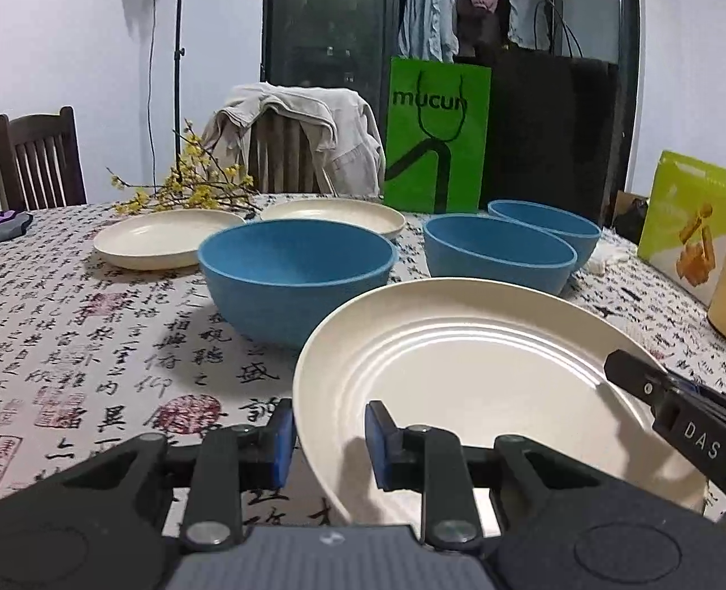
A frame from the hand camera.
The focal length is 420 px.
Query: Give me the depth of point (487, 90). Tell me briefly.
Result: Roughly 65.3 cm from the viewpoint.
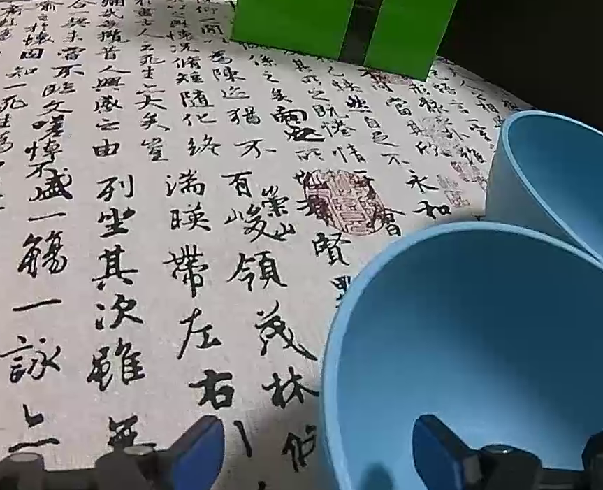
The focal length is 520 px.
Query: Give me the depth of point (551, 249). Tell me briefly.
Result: Roughly 17.5 cm from the viewpoint.
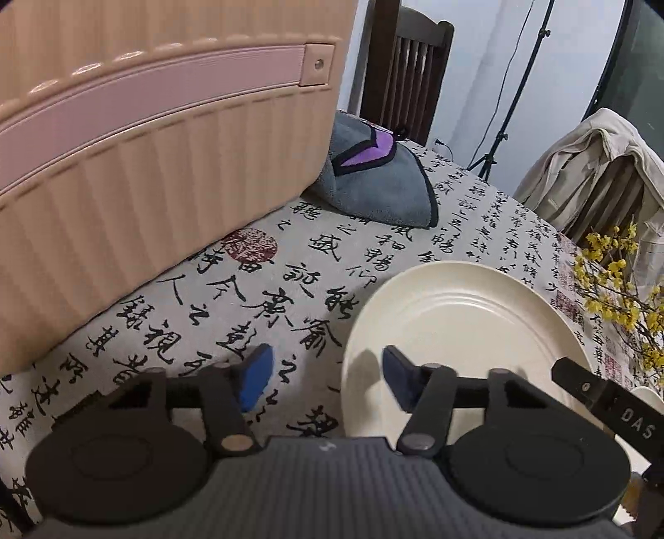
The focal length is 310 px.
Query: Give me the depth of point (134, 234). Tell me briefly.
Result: Roughly 14.3 cm from the viewpoint.
